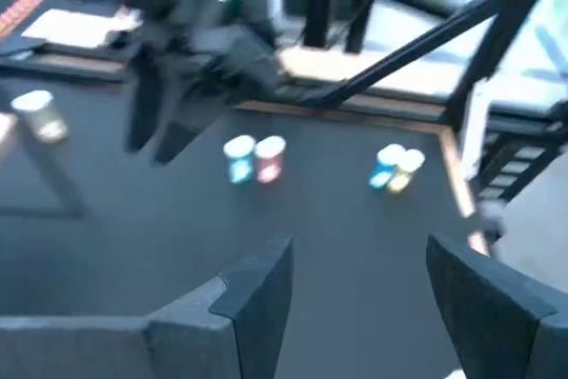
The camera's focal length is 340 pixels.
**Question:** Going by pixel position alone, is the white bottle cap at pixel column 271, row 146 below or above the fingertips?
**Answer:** Above

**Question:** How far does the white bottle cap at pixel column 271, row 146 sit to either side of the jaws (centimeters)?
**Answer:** Left by 8.0 centimeters

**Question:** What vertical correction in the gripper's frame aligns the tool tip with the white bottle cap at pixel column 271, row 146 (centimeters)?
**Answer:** Down by 3.7 centimeters

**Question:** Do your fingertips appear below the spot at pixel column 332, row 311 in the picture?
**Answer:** No

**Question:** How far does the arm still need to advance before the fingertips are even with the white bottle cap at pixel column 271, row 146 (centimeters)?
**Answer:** About 32.5 centimeters

